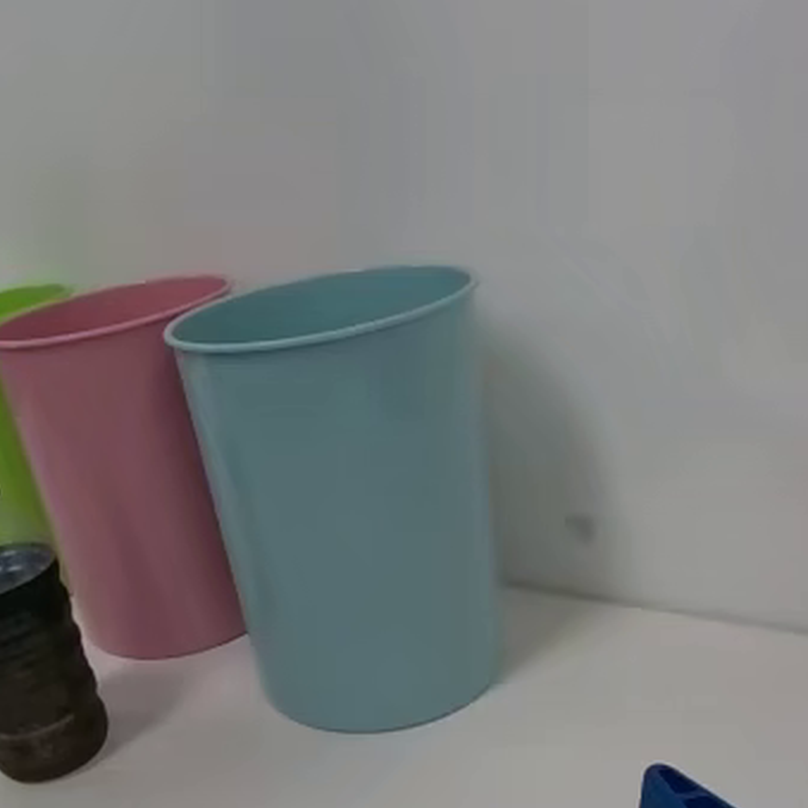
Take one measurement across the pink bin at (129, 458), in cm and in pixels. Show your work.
Physical size ~ 26.2 cm
Edge pixels: (107, 288), (122, 657)
Size in the image = sqrt((122 - 107)**2 + (657 - 288)**2) = 369 px
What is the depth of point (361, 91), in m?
0.54
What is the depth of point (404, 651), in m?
0.49
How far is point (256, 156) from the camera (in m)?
0.60
